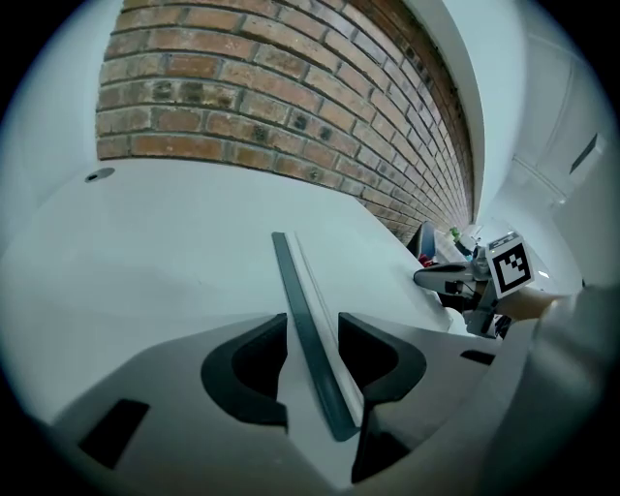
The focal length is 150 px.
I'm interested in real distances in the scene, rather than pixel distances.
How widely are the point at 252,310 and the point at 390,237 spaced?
38.5 centimetres

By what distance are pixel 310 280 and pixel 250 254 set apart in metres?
0.07

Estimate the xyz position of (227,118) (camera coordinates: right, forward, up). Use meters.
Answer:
(-0.183, 0.236, 0.275)

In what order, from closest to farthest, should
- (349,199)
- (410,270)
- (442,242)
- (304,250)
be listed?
(304,250) → (410,270) → (349,199) → (442,242)

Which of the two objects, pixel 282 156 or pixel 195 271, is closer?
pixel 195 271

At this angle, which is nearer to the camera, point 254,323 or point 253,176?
point 254,323

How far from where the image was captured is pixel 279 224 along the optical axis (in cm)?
20.7

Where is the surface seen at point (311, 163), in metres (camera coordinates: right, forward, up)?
(0.002, 0.397, 0.237)

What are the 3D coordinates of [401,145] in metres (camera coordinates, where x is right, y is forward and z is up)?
(0.357, 0.459, 0.388)

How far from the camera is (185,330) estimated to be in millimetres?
67

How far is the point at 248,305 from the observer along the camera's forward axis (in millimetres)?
105

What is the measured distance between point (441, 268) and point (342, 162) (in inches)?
15.85

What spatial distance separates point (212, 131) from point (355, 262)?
398 mm

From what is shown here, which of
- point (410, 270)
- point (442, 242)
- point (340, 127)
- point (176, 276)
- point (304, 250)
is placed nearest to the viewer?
point (176, 276)

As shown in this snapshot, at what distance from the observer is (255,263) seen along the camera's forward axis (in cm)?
13.9

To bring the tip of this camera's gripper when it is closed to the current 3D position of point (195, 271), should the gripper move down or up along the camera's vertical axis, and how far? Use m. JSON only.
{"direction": "up", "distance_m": 0.030}

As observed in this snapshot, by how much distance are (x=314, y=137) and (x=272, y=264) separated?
0.37 m

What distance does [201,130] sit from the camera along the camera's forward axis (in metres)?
0.23

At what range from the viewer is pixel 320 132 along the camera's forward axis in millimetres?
339

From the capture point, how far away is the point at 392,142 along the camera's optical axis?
438mm

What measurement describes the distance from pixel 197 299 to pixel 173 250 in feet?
0.19

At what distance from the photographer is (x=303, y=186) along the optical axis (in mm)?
393

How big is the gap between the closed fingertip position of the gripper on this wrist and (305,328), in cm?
2.0

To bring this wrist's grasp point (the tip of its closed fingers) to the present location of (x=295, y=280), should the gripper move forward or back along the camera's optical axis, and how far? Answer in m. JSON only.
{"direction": "forward", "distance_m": 0.034}

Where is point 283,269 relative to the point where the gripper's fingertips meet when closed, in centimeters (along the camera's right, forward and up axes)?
(-3.6, 3.8, 2.7)

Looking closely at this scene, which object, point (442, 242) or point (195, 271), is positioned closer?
point (195, 271)

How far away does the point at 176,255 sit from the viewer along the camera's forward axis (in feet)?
0.35
